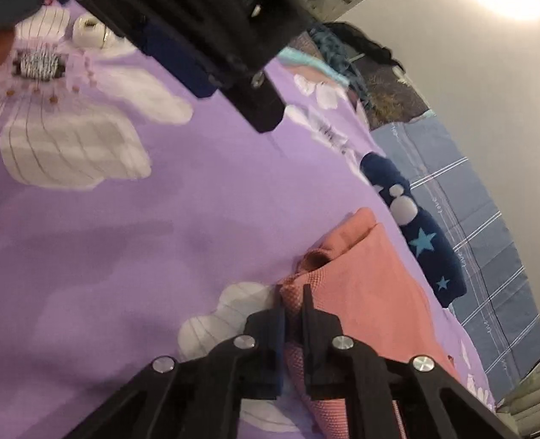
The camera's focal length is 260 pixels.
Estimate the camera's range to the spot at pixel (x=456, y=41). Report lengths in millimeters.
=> About 991 mm.
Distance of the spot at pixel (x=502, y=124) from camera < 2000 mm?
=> Yes.
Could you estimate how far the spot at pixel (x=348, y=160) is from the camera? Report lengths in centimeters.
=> Its depth is about 43.1 cm.
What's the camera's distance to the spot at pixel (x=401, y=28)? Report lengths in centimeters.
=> That's 118.6 cm.
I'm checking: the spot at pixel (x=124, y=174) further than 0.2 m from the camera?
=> No.
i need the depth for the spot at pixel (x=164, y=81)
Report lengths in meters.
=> Maybe 0.172 m.
